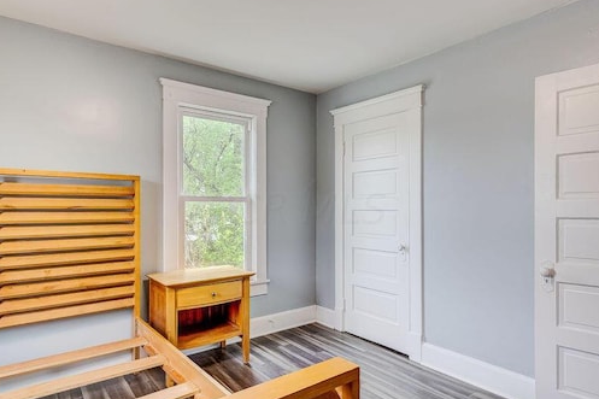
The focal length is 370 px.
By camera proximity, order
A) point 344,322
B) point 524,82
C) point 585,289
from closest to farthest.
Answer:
point 585,289 → point 524,82 → point 344,322

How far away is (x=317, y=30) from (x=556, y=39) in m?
1.49

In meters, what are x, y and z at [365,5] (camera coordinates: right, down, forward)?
(0.40, -1.17, 2.25)

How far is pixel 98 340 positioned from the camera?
8.75 ft

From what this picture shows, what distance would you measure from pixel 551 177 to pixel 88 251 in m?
3.03

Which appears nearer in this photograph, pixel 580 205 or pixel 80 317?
pixel 580 205

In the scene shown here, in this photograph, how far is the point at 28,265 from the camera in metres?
2.39

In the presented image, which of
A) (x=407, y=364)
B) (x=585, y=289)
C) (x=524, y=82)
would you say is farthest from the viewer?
(x=407, y=364)

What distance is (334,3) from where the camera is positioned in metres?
2.23

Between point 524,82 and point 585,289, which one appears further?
point 524,82

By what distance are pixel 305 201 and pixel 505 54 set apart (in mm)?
2209

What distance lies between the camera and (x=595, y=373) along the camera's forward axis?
1.94 meters

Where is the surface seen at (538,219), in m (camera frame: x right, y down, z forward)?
(1.44, 0.13, 2.18)

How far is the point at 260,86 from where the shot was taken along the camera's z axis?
3.62 meters

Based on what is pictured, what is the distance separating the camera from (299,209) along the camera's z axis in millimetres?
3879

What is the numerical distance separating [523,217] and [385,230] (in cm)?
116

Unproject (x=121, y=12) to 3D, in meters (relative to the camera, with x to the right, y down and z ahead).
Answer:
(-1.12, -1.17, 2.37)

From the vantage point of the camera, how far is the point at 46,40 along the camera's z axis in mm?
2571

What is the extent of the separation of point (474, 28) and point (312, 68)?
4.31ft

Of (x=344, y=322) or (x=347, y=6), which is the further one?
(x=344, y=322)

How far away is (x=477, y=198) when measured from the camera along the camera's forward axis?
8.52ft

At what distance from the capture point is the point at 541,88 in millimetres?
2174

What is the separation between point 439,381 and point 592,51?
2325 millimetres
